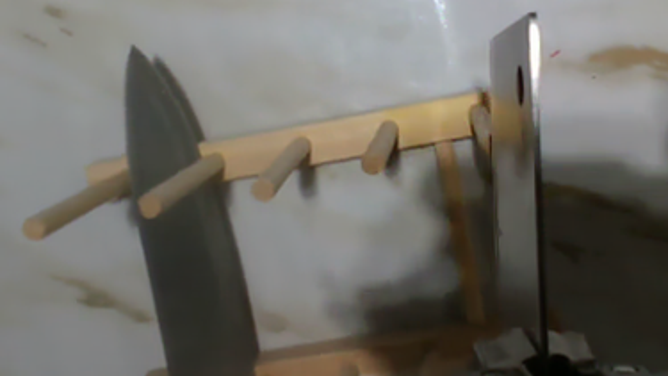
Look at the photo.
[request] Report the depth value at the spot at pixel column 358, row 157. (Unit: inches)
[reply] 15.7 in.
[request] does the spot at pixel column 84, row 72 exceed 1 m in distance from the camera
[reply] No.
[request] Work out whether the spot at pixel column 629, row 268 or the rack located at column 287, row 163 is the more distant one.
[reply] The spot at pixel column 629, row 268.
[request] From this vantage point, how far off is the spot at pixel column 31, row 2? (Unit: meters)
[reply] 0.405 m.
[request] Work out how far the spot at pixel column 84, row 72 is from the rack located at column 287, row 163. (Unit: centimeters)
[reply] 14.0 cm.
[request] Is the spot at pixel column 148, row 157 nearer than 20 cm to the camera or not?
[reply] No.
